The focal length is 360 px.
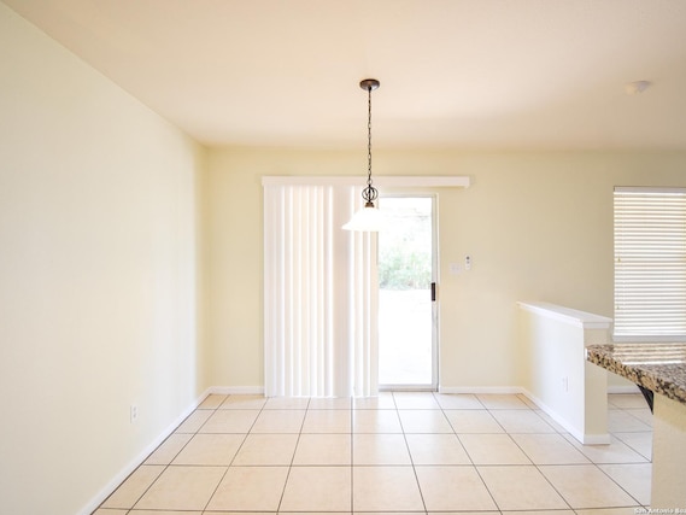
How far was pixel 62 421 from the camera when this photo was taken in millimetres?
1815

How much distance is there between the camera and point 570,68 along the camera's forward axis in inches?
78.6

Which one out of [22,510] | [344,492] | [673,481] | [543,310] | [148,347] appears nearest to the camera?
[673,481]

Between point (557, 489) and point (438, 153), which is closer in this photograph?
point (557, 489)

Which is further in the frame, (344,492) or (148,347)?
(148,347)

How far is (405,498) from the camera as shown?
6.81ft

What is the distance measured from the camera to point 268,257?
3.62 m

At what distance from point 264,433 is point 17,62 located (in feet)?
8.91

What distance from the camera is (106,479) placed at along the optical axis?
215cm

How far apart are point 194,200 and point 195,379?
1672 millimetres

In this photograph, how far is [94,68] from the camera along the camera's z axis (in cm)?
206

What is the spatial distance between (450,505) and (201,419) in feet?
7.10

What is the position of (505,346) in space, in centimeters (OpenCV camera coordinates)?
(169, 92, 365)

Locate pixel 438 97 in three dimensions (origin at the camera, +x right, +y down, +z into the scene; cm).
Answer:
(65, -108, 240)

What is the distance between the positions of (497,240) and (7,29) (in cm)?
376

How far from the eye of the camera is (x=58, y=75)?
1.82 meters

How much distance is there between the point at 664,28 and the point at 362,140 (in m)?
2.15

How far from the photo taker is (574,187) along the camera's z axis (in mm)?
3629

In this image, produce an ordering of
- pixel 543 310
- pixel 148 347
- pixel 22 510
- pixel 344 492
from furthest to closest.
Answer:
pixel 543 310 → pixel 148 347 → pixel 344 492 → pixel 22 510

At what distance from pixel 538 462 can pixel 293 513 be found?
1673 millimetres

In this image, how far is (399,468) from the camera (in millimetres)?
2368

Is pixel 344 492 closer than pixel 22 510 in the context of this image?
No

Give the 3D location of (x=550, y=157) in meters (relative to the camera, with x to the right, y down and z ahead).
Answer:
(2.15, -1.04, 3.63)
